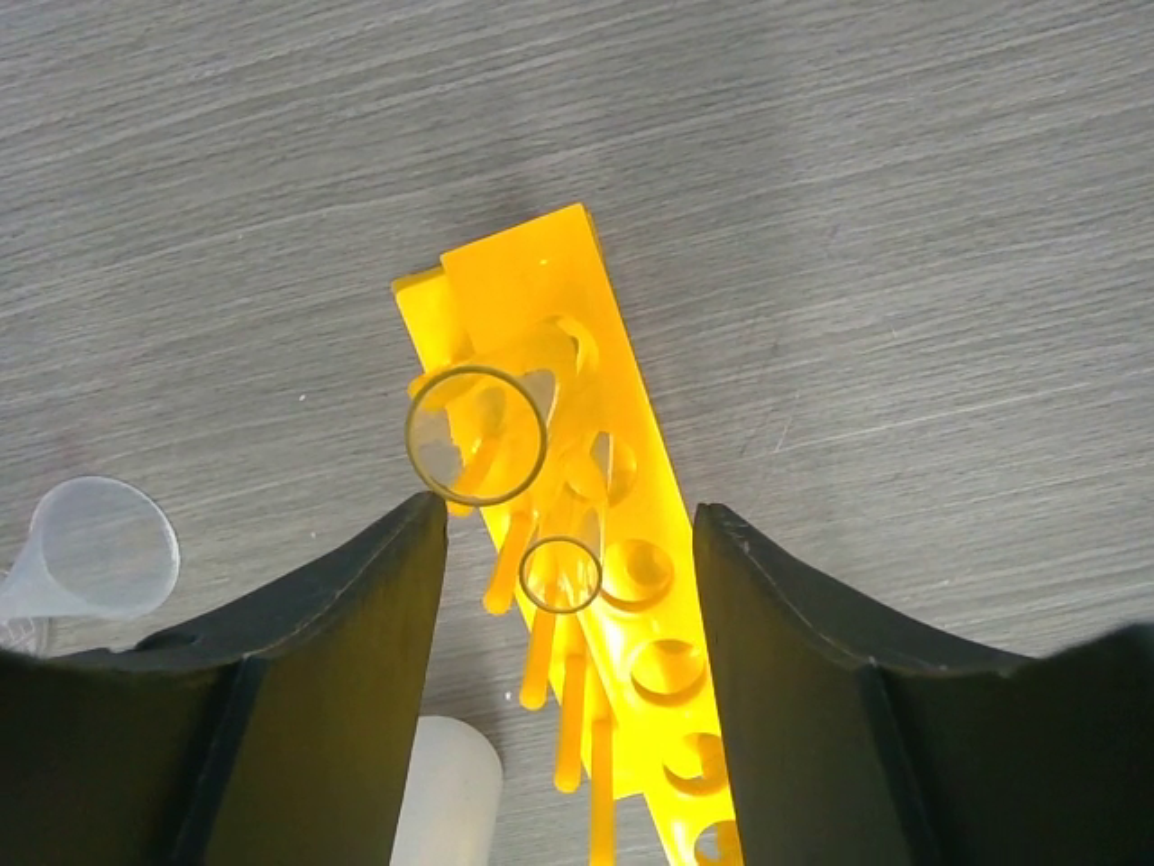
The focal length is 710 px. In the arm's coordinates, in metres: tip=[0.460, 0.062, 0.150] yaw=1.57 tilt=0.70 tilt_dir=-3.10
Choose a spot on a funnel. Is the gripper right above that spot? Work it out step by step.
Funnel: at (101, 554)
Spot straight below the gripper: (586, 420)
Offset right in the picture ≈ -0.205 m
Offset up in the picture ≈ -0.059 m
Picture right, in the arm's axes = (cos(yaw), sin(yaw)) = (cos(1.57), sin(1.57)) = (0.001, 1.000)
Picture up, in the arm's axes = (-sin(yaw), cos(yaw)) = (-1.000, 0.001)
Move = offset right * picture right + offset up * picture up = -0.205 * (0.001, 1.000) + (-0.059) * (-1.000, 0.001) = (0.059, -0.205) m
New position = tip + move = (0.460, 0.062) + (0.059, -0.205) = (0.519, -0.143) m
Length of the move = sqrt(0.059^2 + (-0.205)^2) = 0.213 m
Lined up (within 0.02 m)? 0.213 >= 0.02, so no
